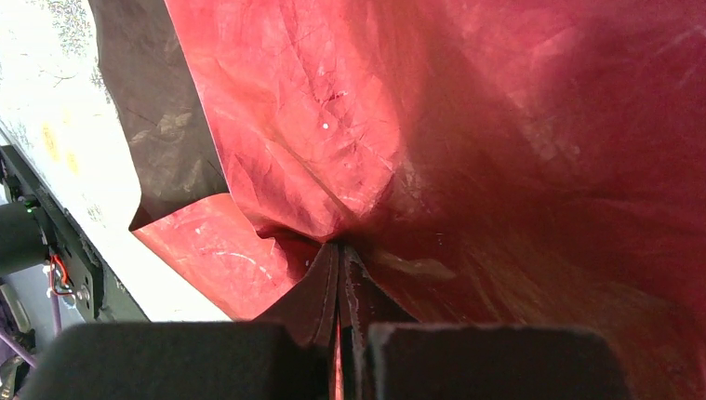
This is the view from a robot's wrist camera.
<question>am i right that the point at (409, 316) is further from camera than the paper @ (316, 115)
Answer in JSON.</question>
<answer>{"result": false}</answer>
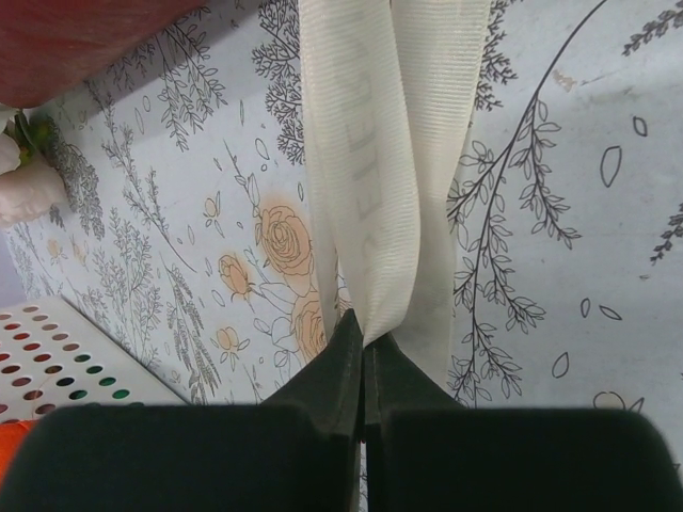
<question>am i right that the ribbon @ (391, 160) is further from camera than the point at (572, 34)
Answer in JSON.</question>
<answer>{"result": true}</answer>
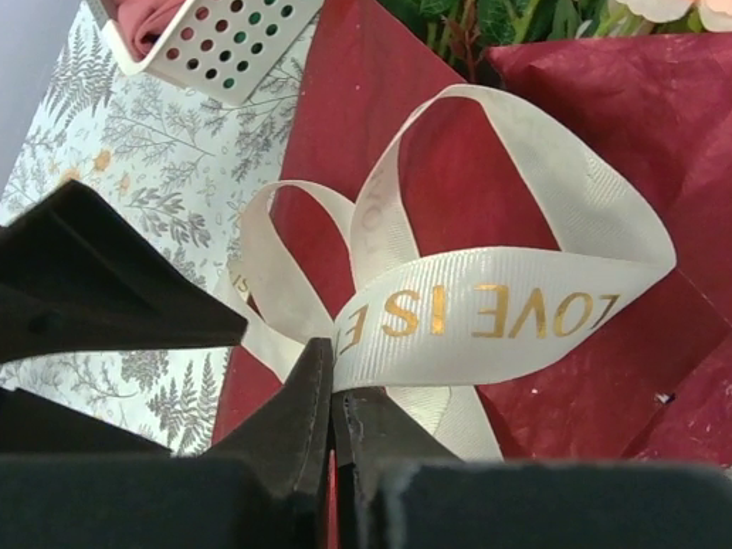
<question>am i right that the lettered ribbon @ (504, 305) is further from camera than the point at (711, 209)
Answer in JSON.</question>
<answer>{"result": false}</answer>
